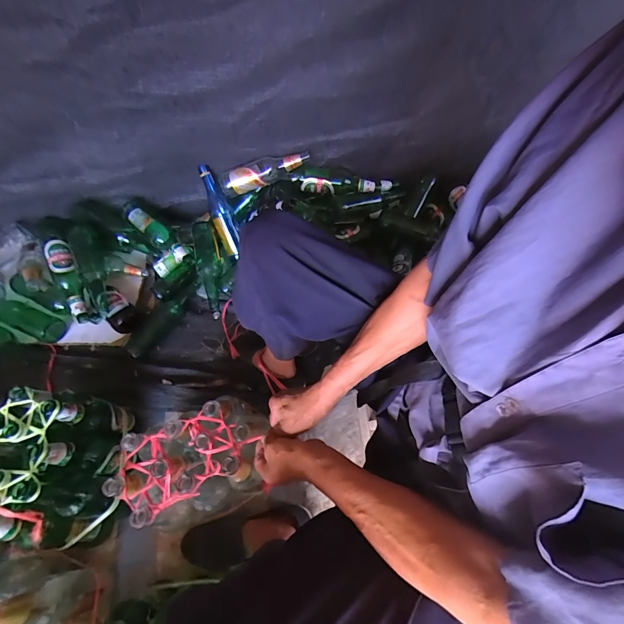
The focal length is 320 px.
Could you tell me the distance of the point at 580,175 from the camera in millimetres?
192

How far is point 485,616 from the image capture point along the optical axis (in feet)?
0.775

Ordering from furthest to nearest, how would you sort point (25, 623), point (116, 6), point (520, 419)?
1. point (116, 6)
2. point (25, 623)
3. point (520, 419)

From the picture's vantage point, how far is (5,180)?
79.1cm

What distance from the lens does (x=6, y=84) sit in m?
0.603

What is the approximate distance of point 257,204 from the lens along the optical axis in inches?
36.97

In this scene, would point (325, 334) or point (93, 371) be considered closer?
point (325, 334)

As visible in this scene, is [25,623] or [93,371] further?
[93,371]

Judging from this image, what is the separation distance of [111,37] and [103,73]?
84 millimetres

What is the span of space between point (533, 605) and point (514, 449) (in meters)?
0.098

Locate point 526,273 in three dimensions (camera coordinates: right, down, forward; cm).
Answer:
(15.4, -2.8, 23.0)

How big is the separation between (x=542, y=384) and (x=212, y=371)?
0.737 metres

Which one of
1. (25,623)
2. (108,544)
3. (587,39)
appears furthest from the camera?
(587,39)

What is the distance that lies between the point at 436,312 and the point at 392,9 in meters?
0.697

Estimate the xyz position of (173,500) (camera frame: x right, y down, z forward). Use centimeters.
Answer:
(-20.9, 28.5, 48.6)

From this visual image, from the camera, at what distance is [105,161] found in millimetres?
779

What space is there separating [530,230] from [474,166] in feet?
2.960

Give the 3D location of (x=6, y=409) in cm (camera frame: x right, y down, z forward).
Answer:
(-52.2, 16.7, 54.7)

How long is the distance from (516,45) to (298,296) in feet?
2.677

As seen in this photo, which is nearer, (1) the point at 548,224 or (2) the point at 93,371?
(1) the point at 548,224

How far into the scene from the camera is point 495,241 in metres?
0.240

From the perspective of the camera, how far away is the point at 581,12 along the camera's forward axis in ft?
2.274

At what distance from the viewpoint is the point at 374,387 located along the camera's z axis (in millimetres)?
467
